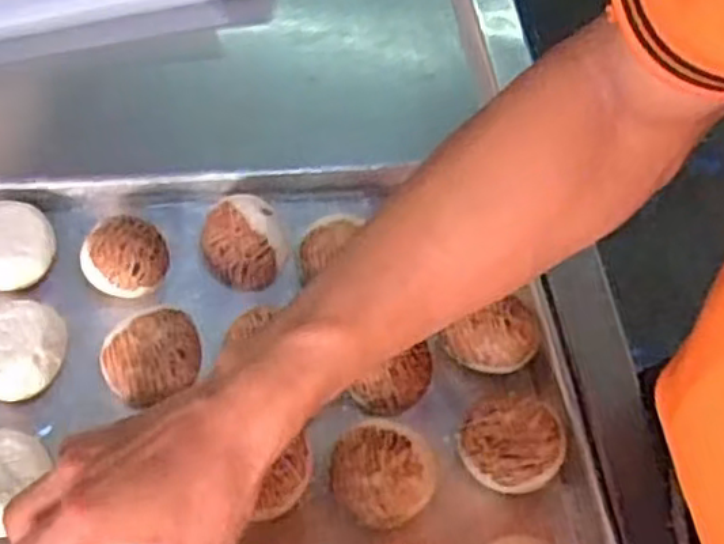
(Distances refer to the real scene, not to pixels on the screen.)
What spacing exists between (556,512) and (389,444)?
0.364ft

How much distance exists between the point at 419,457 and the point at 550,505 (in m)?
0.094

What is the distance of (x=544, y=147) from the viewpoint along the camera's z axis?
390 millimetres

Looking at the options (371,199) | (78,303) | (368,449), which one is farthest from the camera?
(371,199)

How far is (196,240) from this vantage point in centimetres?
56.4

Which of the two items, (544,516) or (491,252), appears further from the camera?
(544,516)

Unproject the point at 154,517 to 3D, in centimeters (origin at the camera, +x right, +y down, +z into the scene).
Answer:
(-8.8, 10.3, 36.2)

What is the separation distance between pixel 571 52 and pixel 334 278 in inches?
5.72

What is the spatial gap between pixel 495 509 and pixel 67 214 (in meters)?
0.325

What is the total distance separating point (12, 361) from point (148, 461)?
0.153 metres

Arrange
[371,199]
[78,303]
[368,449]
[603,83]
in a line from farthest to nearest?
[371,199], [78,303], [368,449], [603,83]

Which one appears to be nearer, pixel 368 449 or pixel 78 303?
pixel 368 449

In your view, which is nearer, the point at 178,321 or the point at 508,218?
the point at 508,218

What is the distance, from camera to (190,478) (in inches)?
14.42

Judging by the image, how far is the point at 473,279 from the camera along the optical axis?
40.0 centimetres

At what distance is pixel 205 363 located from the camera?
0.538m

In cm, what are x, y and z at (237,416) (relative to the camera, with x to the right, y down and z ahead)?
(-5.5, 6.3, 37.6)

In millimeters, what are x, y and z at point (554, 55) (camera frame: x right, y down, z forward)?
(86, -98, 399)

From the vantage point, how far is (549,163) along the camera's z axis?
392mm

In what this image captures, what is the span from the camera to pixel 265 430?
375 mm

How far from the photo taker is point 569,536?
50.0 cm

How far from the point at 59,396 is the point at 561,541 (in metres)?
0.301

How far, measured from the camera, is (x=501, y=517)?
1.685 ft
